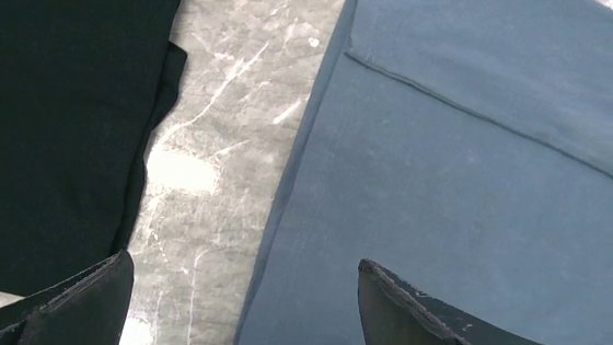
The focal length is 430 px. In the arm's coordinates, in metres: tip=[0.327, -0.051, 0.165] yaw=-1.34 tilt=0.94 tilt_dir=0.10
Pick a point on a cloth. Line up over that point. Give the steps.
Cloth: pixel (451, 158)
Where the gripper would land: (215, 252)
Offset right in the image ≈ 0.175 m
Offset up in the image ≈ 0.072 m
Image right, in the arm's axes = (cos(yaw), sin(yaw)) = (cos(-1.34), sin(-1.34)) = (0.229, -0.973)
Image up, in the arm's axes = (-sin(yaw), cos(yaw)) = (0.973, 0.229)
Move = offset right × image right + offset up × image up = 0.175 × (0.229, -0.973) + 0.072 × (0.973, 0.229) = (0.110, -0.154) m
New position = tip + move = (0.327, -0.051) + (0.110, -0.154) = (0.437, -0.205) m
Distance to move = √(0.110² + (-0.154)²) = 0.189 m
Already lined up (within 0.02 m)? 0.189 ≥ 0.02, so no
